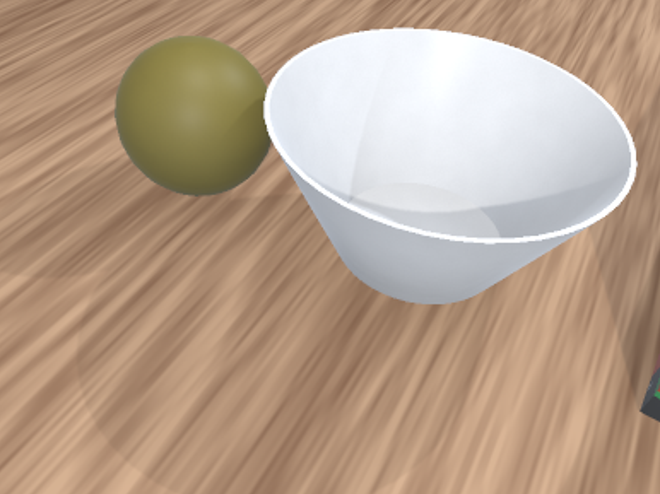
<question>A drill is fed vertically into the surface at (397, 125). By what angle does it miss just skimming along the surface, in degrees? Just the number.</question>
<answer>25</answer>
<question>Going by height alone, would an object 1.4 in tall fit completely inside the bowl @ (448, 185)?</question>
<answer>Yes</answer>
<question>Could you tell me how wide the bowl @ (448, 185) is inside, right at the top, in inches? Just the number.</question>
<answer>5.2</answer>
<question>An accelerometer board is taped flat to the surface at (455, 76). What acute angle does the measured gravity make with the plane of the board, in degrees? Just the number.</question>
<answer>25</answer>
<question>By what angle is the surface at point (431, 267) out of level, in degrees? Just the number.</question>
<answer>65</answer>
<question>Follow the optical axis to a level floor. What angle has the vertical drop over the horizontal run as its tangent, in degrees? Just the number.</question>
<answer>45</answer>
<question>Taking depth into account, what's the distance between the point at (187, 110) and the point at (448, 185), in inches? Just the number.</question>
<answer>5.1</answer>
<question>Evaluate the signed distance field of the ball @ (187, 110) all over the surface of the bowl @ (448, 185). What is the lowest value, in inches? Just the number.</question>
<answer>0.5</answer>
